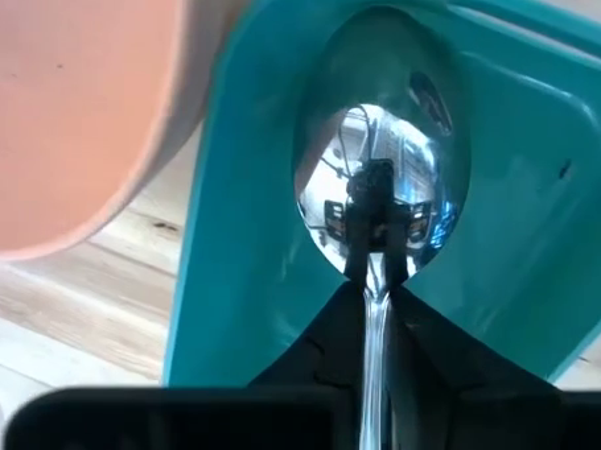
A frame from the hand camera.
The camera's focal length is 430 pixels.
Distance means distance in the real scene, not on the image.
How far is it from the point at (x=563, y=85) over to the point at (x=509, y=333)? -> Just about 8.1 centimeters.
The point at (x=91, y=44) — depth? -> The depth is 14.4 centimeters.
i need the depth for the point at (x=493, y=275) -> Its depth is about 14.2 centimeters.
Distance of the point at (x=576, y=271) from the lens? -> I'd estimate 11.5 centimeters.
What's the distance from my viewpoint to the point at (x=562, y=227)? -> Estimated at 12.4 centimeters.
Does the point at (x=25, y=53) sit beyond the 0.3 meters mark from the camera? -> No.
